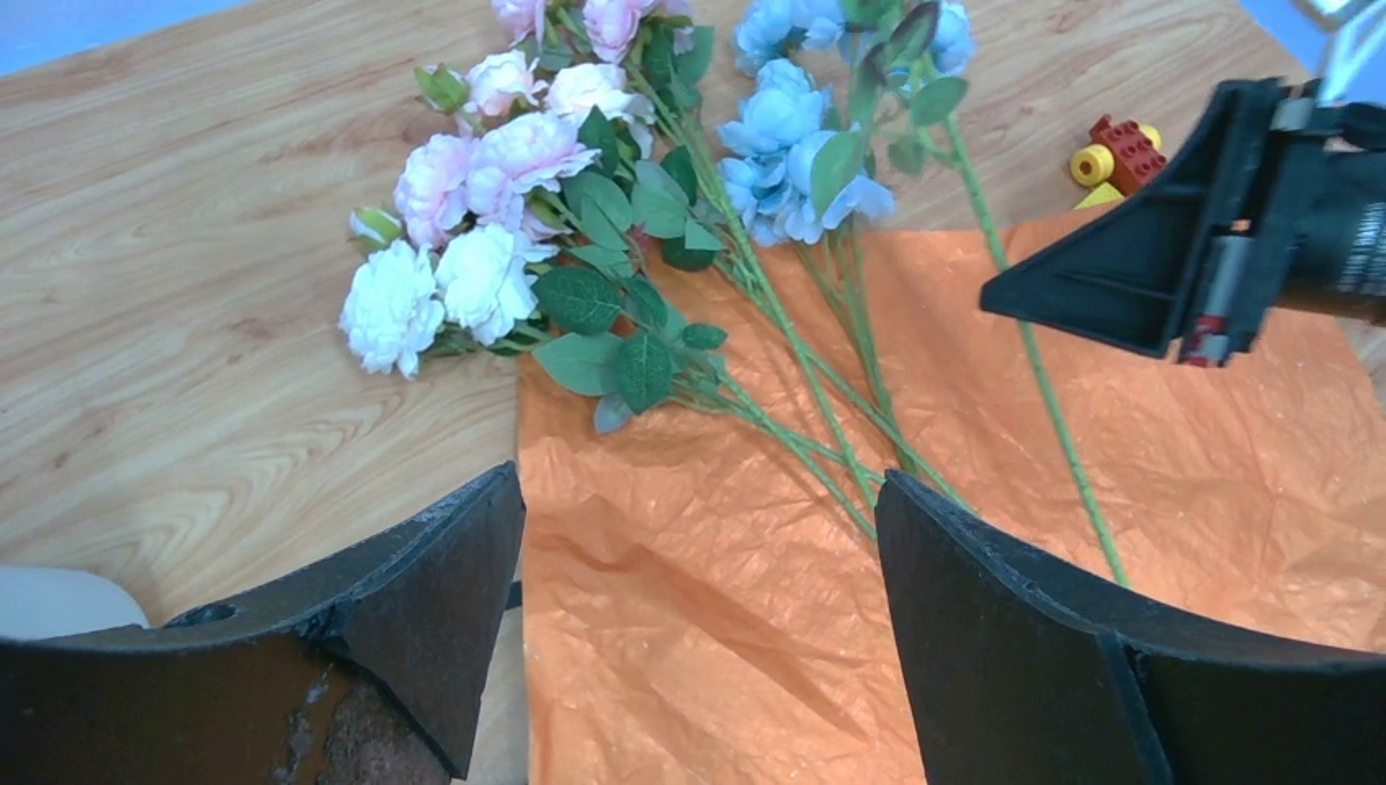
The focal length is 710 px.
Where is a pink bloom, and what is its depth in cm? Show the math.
Location: (430, 195)
Endpoints: (396, 185), (464, 195)
Size in the image = √((464 - 396)² + (195 - 185)²) = 69 px
Real size ≈ 4.1 cm
Distance = focal length × real size / size in the image = 710 × 4.1 / 69 = 42.2 cm
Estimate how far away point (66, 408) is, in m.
0.383
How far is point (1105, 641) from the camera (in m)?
0.066
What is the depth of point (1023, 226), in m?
0.486
